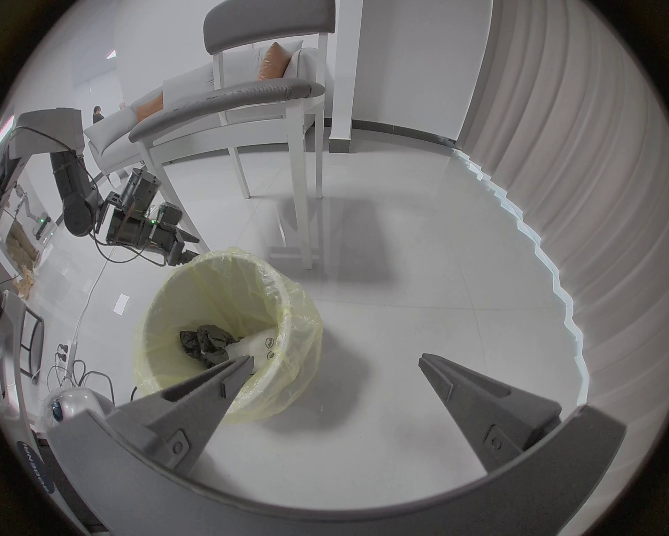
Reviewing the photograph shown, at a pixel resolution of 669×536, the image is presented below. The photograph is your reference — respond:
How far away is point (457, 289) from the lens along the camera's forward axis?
51.6 centimetres

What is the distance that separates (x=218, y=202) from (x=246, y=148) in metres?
0.743

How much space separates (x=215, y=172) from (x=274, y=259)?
866 millimetres

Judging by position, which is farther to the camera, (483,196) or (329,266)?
(483,196)

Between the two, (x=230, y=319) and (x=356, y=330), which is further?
(x=356, y=330)

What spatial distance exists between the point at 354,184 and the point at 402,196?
23.6cm

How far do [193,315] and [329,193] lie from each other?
2.277 feet

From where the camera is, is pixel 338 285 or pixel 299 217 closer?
pixel 299 217

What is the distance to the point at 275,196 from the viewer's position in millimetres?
755

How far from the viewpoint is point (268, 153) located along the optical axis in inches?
41.60

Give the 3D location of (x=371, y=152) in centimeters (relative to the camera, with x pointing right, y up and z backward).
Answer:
(25.7, 81.0, -112.1)

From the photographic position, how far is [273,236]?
61.1cm

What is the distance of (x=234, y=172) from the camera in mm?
909

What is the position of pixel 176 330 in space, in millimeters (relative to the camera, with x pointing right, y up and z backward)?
(-260, -102, -228)

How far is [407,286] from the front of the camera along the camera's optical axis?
0.515 m

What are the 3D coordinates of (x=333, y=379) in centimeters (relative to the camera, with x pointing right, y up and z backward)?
(-0.4, -24.7, -36.7)

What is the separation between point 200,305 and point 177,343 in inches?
3.08

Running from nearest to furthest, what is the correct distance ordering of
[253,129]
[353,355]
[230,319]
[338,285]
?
[253,129], [230,319], [353,355], [338,285]

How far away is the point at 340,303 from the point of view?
47.7 centimetres

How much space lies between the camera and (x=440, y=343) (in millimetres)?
417

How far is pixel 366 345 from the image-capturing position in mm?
415

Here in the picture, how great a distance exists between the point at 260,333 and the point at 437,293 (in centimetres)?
49.9

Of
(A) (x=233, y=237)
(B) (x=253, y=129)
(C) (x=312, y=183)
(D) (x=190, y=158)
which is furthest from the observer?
(D) (x=190, y=158)
